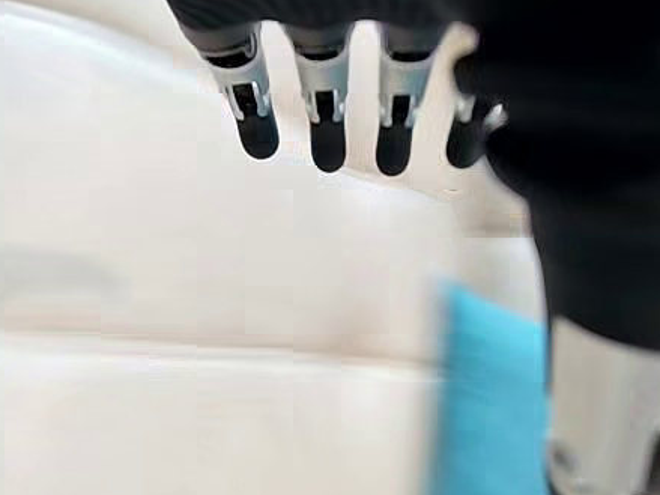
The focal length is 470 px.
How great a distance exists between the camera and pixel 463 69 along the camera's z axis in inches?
2.61

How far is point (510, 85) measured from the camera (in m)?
0.06

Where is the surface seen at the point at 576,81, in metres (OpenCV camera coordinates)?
(0.028, -0.019, 0.050)

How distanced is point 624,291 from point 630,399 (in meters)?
0.02

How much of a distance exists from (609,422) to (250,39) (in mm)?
115

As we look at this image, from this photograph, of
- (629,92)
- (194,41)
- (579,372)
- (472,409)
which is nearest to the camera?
(629,92)

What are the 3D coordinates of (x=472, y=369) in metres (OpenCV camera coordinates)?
(0.134, 0.115, 0.430)

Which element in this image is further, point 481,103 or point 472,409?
point 472,409

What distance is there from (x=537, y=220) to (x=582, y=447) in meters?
0.04

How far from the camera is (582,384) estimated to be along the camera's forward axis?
0.226 feet

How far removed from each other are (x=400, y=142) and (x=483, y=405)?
1.099 feet

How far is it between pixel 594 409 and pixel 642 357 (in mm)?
14

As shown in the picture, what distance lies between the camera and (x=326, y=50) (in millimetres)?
125

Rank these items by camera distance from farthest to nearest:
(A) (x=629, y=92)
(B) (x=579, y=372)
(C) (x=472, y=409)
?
(C) (x=472, y=409) → (B) (x=579, y=372) → (A) (x=629, y=92)

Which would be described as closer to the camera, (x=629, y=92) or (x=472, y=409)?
(x=629, y=92)

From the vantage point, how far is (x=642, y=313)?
2.24 inches

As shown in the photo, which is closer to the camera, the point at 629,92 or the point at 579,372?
the point at 629,92

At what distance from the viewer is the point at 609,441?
0.07m

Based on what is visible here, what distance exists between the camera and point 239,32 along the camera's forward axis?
0.11m

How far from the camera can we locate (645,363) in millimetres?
60

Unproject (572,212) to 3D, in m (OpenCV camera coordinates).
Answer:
(0.031, -0.004, 0.057)

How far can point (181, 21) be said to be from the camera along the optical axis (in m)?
0.11

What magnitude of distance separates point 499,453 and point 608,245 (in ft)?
1.37
